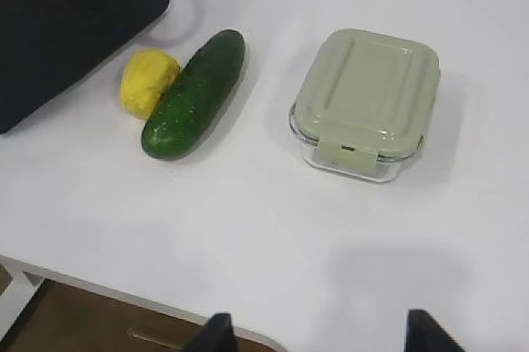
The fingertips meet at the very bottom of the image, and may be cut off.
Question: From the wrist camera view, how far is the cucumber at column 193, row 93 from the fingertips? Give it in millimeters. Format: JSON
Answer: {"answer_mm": 377}

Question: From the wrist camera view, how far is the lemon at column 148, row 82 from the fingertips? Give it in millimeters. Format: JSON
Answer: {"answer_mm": 397}

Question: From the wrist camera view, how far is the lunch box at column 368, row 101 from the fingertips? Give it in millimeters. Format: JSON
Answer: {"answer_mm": 343}

